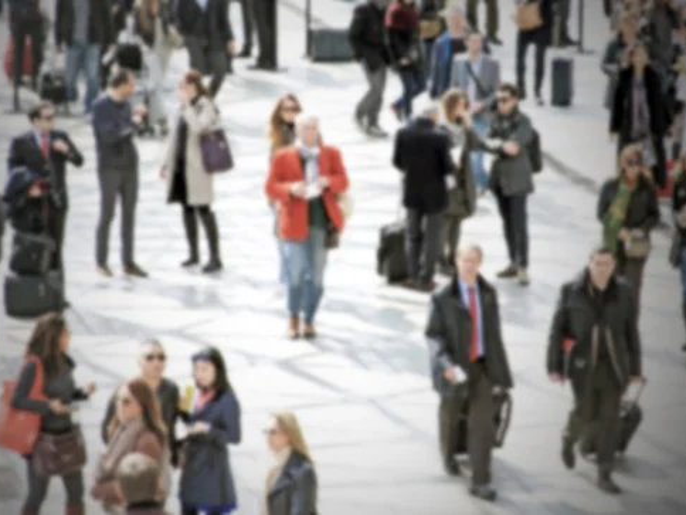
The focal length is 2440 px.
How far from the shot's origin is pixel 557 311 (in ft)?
52.3

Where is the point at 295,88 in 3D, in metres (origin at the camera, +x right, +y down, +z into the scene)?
(-0.60, -2.14, 30.92)

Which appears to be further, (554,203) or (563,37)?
(563,37)

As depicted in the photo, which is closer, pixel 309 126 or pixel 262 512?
pixel 262 512

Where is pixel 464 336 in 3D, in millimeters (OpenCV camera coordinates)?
(782, 512, 15728)

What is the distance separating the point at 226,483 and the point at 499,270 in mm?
8107

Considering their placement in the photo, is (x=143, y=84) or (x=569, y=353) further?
(x=143, y=84)

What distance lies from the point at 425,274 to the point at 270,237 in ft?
8.62

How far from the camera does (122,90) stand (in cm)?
2096

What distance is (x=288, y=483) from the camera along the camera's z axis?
1315 centimetres

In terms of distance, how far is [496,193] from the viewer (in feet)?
69.5

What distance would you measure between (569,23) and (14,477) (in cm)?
2191

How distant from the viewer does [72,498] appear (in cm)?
1473

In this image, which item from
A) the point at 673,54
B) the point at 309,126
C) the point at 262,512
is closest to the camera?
the point at 262,512

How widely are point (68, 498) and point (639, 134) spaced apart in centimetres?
1071

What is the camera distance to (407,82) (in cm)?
2776

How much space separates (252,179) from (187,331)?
20.1 ft

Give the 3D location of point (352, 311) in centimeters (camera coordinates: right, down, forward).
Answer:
(8, 45, 2053)

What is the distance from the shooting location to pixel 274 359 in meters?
19.0

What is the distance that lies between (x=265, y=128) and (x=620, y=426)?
41.8 feet

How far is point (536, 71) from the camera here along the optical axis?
29.6 m

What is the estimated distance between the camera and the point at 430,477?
16148 mm

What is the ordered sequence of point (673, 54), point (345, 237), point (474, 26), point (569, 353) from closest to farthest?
1. point (569, 353)
2. point (345, 237)
3. point (673, 54)
4. point (474, 26)
